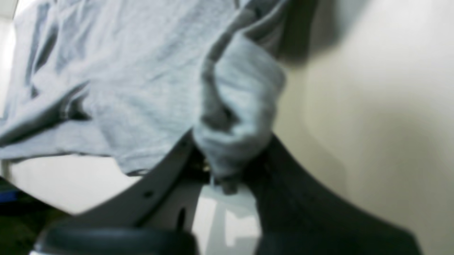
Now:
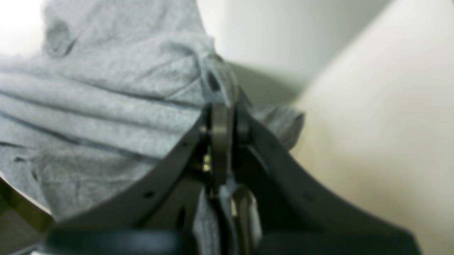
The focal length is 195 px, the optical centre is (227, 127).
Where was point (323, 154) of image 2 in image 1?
[392, 67]
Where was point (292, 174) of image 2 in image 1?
on the gripper
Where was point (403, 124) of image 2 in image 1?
out of view
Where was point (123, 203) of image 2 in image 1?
on the gripper
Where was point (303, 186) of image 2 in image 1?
on the gripper
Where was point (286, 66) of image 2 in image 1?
out of view
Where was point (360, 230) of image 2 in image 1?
on the gripper
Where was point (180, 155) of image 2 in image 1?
on the gripper
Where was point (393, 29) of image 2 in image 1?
out of view
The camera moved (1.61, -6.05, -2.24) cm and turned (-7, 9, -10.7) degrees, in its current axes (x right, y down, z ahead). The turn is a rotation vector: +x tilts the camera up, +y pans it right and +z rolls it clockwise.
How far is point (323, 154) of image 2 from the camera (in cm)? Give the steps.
Same point in image 1: (392, 67)
Lens distortion: small
With the camera's turn undone = (392, 67) rotated by (7, -9, 10.7) degrees = (359, 76)
Parallax in y = 76 - 154 = -78 px
Pixels from centre = 76 - 127 = -51 px
Depth = (focal length · move down - pixels from centre · move ahead) / parallax = (195 · (-6.05) - (-51) · (-2.24)) / (-78) = (-1179.75 - 114.24) / (-78) = -1293.99 / (-78) = 16.6 cm
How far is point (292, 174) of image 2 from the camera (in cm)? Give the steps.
Same point in image 1: it moves with the camera, so can't triangulate
Depth ≈ 6.7 cm
